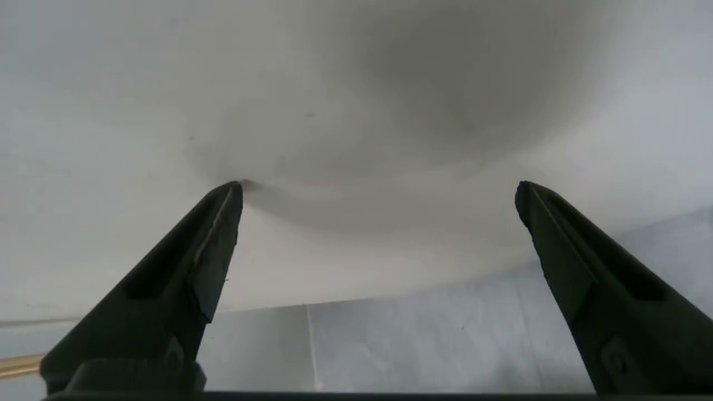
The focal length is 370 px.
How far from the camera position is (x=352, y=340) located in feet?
2.897

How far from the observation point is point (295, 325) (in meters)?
0.924

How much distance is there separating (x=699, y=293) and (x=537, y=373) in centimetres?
26.0

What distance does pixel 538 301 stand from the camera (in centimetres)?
62.2

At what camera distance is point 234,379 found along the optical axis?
77.7 centimetres

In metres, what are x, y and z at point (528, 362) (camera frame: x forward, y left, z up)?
(0.620, -0.301, -0.282)

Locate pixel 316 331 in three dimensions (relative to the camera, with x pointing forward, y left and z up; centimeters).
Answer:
(95.6, 9.6, -34.8)

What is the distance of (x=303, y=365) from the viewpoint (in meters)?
0.909

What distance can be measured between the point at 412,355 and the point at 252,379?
357mm

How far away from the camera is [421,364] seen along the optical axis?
754 mm

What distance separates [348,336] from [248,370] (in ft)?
0.788

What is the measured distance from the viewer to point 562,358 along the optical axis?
23.13 inches

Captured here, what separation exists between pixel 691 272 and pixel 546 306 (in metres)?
0.199

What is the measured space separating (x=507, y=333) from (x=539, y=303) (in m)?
0.082

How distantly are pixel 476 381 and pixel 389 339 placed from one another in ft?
0.679

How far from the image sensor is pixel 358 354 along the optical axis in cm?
86.7

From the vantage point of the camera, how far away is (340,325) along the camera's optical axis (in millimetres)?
917

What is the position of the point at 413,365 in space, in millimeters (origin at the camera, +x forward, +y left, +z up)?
(765, -127, -352)
